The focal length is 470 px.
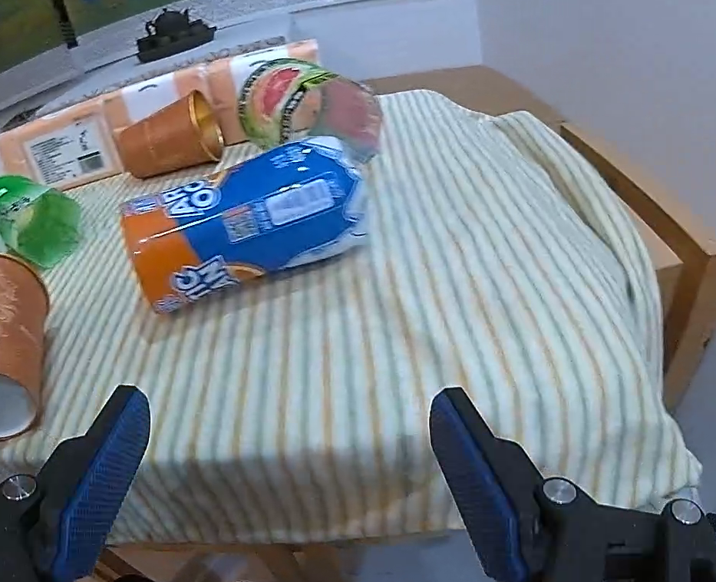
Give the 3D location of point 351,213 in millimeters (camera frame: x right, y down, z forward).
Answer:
(-3, -39, 239)

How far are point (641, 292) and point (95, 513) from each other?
27.4 cm

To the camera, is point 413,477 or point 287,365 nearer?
point 413,477

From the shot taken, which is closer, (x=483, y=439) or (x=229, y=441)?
(x=483, y=439)

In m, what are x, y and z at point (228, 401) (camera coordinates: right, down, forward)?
(-0.055, 0.048, 0.195)

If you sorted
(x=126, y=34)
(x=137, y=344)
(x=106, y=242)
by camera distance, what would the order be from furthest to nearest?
1. (x=126, y=34)
2. (x=106, y=242)
3. (x=137, y=344)

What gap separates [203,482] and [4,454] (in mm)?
107

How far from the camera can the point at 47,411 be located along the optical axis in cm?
19.6

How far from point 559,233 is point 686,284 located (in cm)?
12.4

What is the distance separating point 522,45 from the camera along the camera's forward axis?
1296 millimetres

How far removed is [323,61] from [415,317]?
1673 mm

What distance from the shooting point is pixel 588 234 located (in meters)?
0.266

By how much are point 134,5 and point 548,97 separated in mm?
1479

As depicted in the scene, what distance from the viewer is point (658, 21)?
64.6 centimetres

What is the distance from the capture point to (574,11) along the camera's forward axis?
92.8 centimetres

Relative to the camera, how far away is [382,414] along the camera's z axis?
0.182m

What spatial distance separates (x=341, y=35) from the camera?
1585 mm

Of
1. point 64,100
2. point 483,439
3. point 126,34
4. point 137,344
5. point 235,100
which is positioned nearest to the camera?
point 483,439

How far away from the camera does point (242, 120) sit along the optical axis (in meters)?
0.359

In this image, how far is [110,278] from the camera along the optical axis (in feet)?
0.938

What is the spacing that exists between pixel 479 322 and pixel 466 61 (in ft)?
5.836

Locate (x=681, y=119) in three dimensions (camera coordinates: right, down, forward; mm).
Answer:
(620, -302, 692)

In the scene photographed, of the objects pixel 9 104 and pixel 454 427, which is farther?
pixel 9 104
